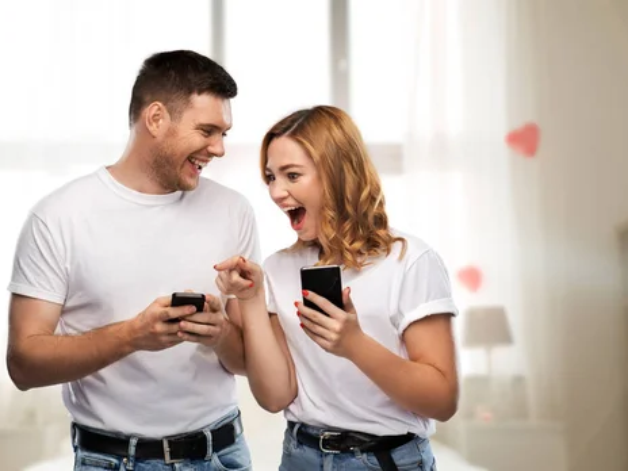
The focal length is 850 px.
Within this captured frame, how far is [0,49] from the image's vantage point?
10.9 feet

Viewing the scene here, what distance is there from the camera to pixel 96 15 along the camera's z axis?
11.1 ft

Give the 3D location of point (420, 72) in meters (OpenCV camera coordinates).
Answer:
(0.43, -0.66, 3.46)

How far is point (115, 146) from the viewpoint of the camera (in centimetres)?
330

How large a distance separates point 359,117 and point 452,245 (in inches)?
25.2

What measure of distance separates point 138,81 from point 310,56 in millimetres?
1758

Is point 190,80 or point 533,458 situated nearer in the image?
point 190,80

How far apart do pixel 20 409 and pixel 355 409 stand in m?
2.07

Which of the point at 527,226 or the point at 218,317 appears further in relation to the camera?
the point at 527,226

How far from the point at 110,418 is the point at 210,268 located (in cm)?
34

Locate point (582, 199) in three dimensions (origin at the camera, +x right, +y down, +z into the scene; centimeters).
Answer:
(109, -15, 346)

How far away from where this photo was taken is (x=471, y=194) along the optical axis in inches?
135

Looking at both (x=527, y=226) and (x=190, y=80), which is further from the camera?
(x=527, y=226)

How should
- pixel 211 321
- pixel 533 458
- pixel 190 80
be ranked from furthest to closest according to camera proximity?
1. pixel 533 458
2. pixel 190 80
3. pixel 211 321

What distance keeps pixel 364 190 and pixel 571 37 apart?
2305 millimetres

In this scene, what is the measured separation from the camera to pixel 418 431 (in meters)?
1.46

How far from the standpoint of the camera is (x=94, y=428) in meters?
1.54

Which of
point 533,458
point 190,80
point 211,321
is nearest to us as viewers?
point 211,321

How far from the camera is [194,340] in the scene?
1.45 metres

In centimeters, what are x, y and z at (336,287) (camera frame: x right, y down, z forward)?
(4, 8, 135)

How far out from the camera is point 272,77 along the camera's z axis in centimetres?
341

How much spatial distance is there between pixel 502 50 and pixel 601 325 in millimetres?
1184

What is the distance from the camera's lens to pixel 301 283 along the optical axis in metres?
1.50
